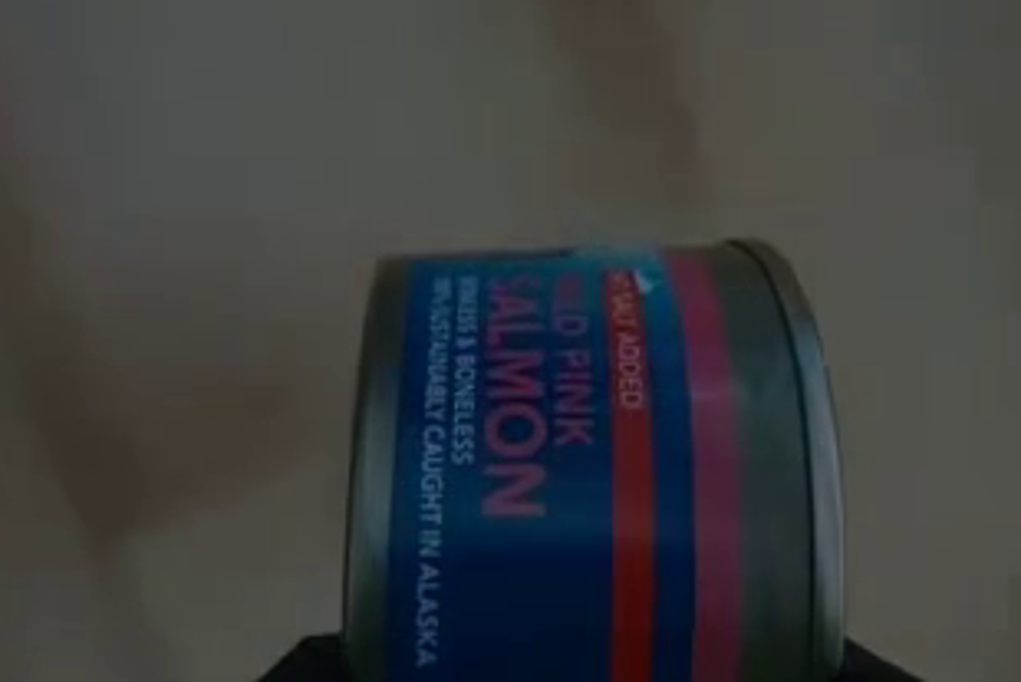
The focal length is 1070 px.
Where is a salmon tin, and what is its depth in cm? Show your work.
Location: (594, 591)
Opposite edges: (347, 594), (841, 594)
Apparent size = 841 - 347 = 494 px
Real size ≈ 4.3 cm
Distance = focal length · real size / apparent size = 1070 · 4.3 / 494 = 9.3 cm
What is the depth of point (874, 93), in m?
0.224
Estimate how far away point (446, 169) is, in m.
0.211
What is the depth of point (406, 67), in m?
0.206
